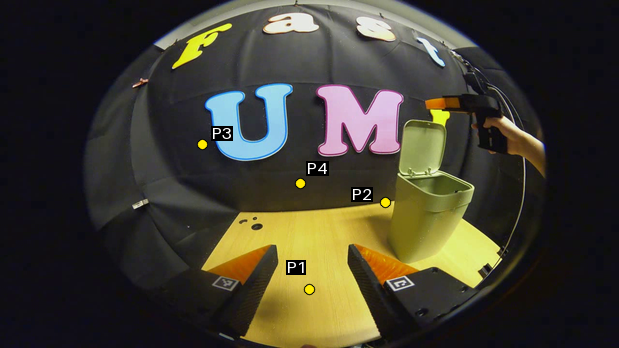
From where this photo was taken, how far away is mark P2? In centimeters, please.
Approx. 73 centimetres.

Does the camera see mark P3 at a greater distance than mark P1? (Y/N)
Y.

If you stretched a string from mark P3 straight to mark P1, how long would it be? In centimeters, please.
Approx. 68 centimetres.

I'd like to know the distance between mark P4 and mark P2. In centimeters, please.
Approx. 45 centimetres.

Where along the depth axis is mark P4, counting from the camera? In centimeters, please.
Approx. 64 centimetres.

